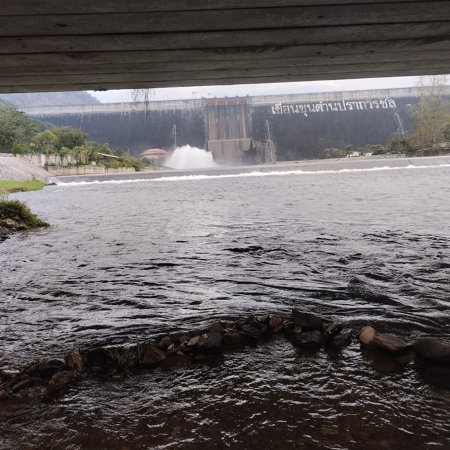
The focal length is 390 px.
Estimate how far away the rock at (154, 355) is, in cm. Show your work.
Opposite edges: (156, 346), (143, 364)
Real span ≈ 15.4 cm
Span in the image = √((156 - 143)² + (364 - 346)²) = 22 px
Distance from the camera = focal length · real span / span in the image = 390 · 15.4 / 22 = 273.0 cm
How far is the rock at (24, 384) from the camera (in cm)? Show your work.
Opposite edges: (11, 390), (39, 378)
Real span ≈ 18.2 cm
Span in the image = √((39 - 11)² + (390 - 378)²) = 30 px
Distance from the camera = focal length · real span / span in the image = 390 · 18.2 / 30 = 236.6 cm
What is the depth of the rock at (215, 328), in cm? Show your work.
Opposite edges: (208, 329), (223, 329)
Real span ≈ 11.0 cm
Span in the image = 223 - 208 = 15 px
Distance from the camera = focal length · real span / span in the image = 390 · 11.0 / 15 = 286.0 cm
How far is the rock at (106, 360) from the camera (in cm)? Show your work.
Opposite edges: (85, 354), (122, 354)
Real span ≈ 24.9 cm
Span in the image = 122 - 85 = 37 px
Distance from the camera = focal length · real span / span in the image = 390 · 24.9 / 37 = 262.5 cm
